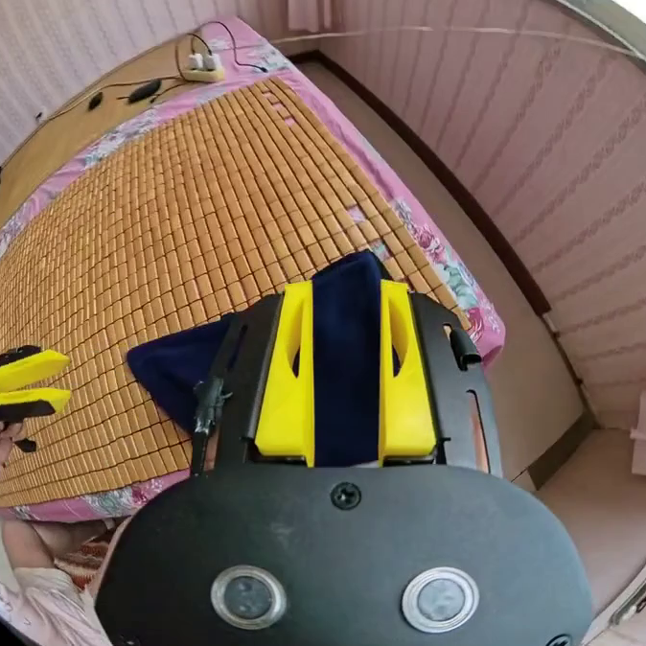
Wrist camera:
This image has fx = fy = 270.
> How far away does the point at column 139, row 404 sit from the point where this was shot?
approximately 384 millimeters
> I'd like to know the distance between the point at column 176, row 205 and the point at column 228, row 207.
approximately 125 millimeters
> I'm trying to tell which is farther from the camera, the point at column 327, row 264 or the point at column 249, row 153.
the point at column 249, row 153
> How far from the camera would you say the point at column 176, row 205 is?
approximately 474 millimeters
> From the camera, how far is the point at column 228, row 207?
approximately 462 millimeters
